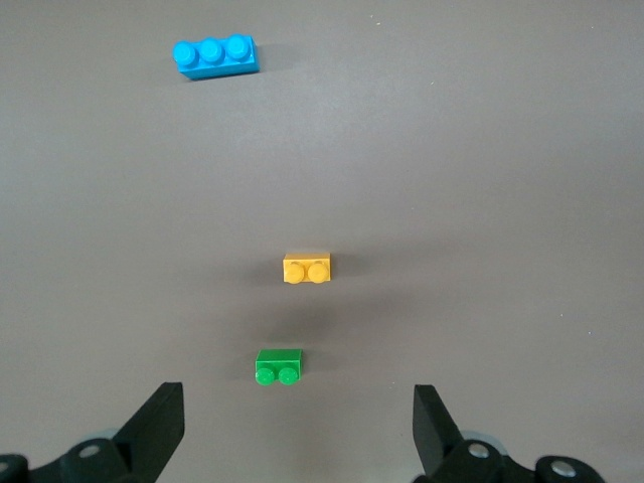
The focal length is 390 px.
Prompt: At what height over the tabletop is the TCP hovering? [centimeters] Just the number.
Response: 38.8

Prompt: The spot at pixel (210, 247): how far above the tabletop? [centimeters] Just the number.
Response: 0.0

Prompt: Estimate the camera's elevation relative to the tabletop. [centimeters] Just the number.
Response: 53.7

